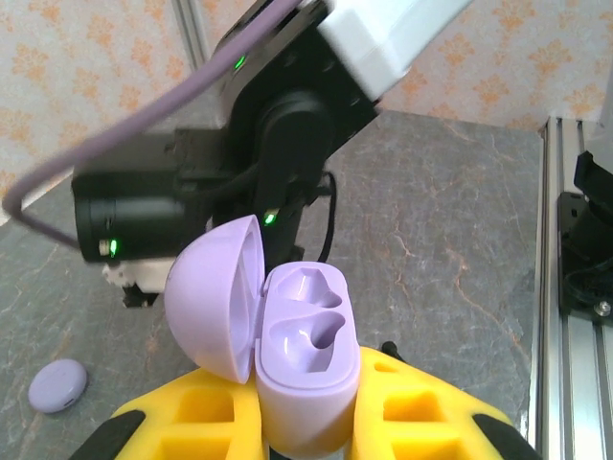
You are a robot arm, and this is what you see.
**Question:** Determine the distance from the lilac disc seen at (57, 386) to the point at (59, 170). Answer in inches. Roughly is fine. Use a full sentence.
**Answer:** As the crow flies, the lilac disc seen at (57, 386) to the point at (59, 170) is 12in.

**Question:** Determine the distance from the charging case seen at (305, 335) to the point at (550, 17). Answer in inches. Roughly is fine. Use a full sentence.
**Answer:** As the crow flies, the charging case seen at (305, 335) to the point at (550, 17) is 27in.

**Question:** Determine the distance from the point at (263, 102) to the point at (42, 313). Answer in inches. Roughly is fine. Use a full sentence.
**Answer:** As the crow flies, the point at (263, 102) to the point at (42, 313) is 17in.

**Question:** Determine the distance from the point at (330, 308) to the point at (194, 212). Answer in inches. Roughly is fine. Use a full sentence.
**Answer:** As the crow flies, the point at (330, 308) to the point at (194, 212) is 5in.

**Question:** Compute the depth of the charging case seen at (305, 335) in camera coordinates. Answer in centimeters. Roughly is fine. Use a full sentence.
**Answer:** The charging case seen at (305, 335) appears at a camera distance of 8cm.

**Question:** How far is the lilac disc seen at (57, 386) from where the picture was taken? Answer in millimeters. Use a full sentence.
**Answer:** From where the picture was taken, the lilac disc seen at (57, 386) is about 352mm away.

